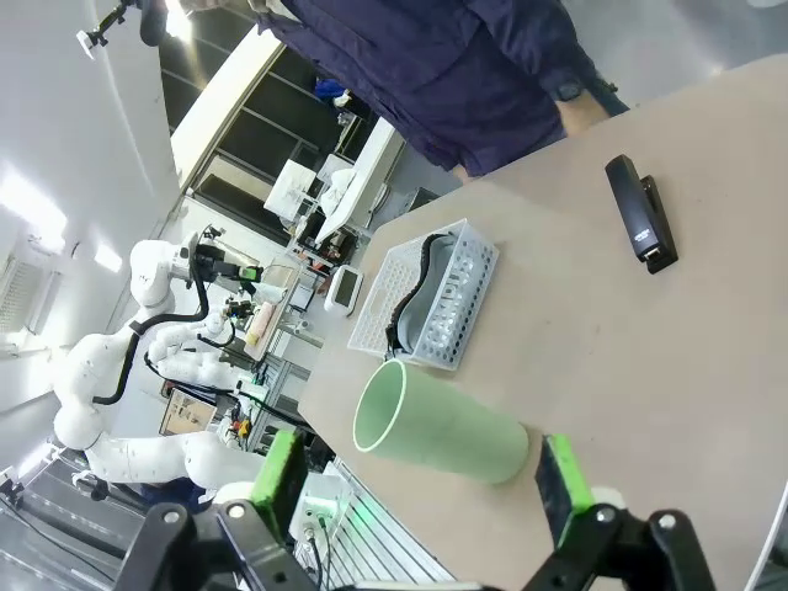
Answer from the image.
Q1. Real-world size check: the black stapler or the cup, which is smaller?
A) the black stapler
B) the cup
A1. A)

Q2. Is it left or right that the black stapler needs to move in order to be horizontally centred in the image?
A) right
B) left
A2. B)

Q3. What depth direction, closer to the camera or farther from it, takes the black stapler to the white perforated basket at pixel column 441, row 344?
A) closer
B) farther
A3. B)

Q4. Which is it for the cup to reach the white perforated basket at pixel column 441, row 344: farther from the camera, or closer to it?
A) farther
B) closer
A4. A)

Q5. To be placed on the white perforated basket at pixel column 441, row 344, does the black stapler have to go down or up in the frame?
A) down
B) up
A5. A)

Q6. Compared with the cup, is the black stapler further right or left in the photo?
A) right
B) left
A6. A)

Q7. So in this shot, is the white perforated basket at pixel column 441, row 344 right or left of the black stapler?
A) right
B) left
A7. B)

